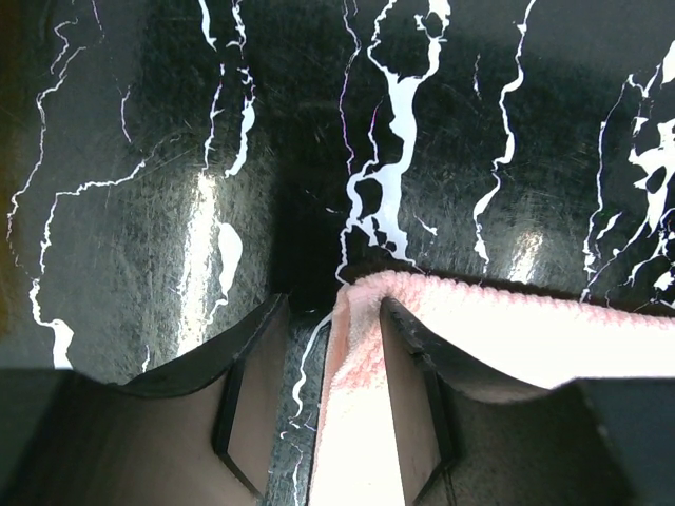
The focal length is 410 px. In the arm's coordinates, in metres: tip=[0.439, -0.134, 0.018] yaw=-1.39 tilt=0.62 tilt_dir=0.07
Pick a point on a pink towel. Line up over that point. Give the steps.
Pink towel: pixel (544, 342)
Going straight down, the gripper lands at: (332, 304)
Gap right in the image ~ 0.083 m
Gap up in the image ~ -0.015 m
Image right, in the arm's axes = (cos(yaw), sin(yaw)) = (cos(-1.39), sin(-1.39)) = (0.180, -0.984)
Image up, in the arm's axes = (-sin(yaw), cos(yaw)) = (0.984, 0.180)
Move = gap right * image right + gap up * image up = 0.083 * (0.180, -0.984) + (-0.015) * (0.984, 0.180) = (0.000, -0.084) m
New position = tip + move = (0.439, -0.134) + (0.000, -0.084) = (0.439, -0.218) m
Length of the move = sqrt(0.000**2 + (-0.084)**2) = 0.084 m
Lined up before moving (within 0.02 m)? 0.084 >= 0.02, so no
